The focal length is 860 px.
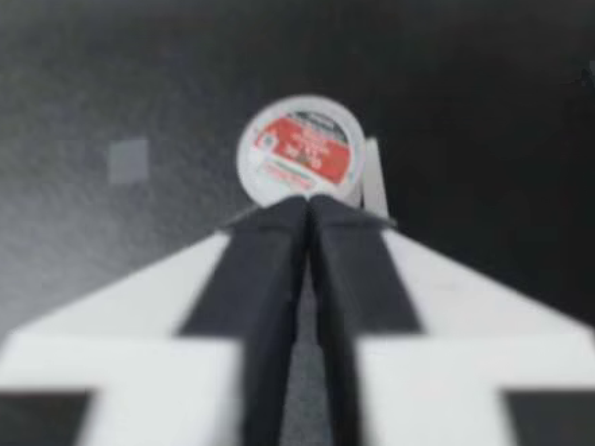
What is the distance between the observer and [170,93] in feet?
1.30

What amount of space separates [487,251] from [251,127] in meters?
0.11

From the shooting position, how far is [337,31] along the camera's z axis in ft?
1.29

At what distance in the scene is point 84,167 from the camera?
1.276 feet

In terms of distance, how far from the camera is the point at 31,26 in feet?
1.40

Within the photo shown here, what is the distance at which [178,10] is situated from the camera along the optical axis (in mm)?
414

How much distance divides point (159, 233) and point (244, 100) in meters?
0.07

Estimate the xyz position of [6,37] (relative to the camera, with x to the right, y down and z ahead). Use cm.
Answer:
(-14.5, -9.3, 42.6)

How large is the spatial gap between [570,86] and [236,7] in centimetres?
15.8

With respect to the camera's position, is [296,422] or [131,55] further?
[131,55]

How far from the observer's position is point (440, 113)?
36.9 centimetres

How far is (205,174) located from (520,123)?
136 millimetres

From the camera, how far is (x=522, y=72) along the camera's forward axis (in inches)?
14.62

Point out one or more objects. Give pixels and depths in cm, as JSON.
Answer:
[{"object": "capsule", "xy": [301, 148], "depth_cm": 33.2}]

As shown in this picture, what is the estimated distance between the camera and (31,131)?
40.2 cm

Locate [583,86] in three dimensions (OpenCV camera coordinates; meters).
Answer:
(0.121, -0.058, 0.364)
